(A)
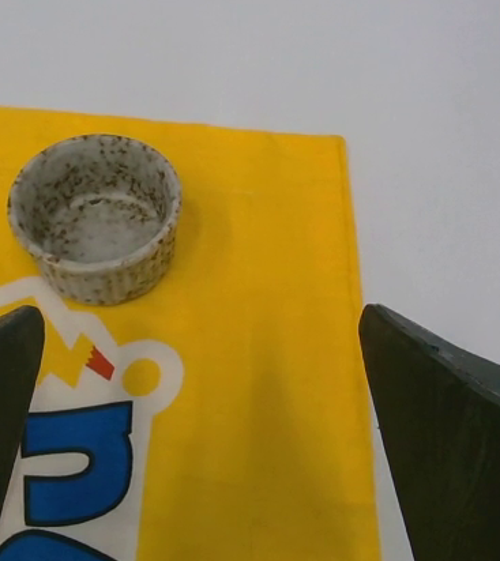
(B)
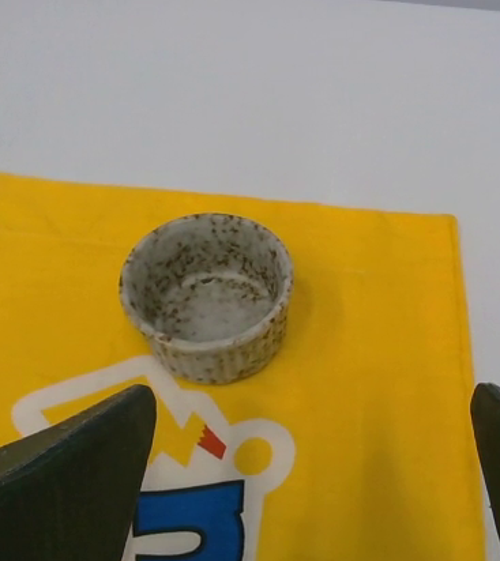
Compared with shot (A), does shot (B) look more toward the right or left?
left

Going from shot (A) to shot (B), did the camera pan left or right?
left

